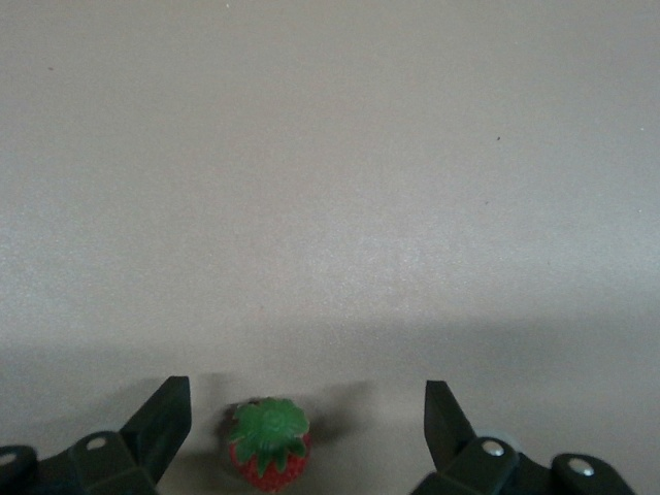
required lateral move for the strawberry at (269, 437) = Left.
